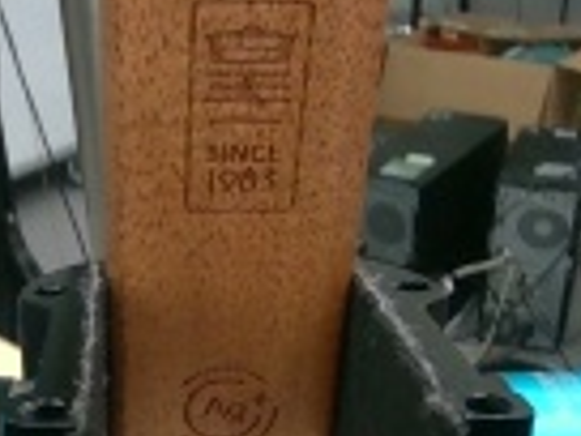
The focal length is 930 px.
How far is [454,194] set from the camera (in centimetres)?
179.2

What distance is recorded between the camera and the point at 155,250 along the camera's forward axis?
90mm

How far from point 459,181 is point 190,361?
5.705 feet

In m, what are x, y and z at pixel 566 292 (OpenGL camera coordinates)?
(0.482, -0.139, -1.767)

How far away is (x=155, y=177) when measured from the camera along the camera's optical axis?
0.288 feet

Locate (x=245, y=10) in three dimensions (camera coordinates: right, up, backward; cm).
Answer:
(-0.4, 1.8, -8.5)

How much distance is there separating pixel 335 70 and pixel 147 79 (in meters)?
0.017

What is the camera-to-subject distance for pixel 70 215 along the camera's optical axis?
2431 millimetres

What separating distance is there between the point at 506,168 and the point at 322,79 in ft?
5.711

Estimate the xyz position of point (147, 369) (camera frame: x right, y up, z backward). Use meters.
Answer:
(-0.014, -0.015, -0.092)

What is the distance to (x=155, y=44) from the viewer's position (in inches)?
3.31

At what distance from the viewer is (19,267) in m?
1.637

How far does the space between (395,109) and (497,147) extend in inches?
34.58

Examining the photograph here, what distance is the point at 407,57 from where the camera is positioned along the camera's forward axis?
8.864ft

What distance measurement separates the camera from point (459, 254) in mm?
1861

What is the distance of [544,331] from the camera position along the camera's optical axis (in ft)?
5.895
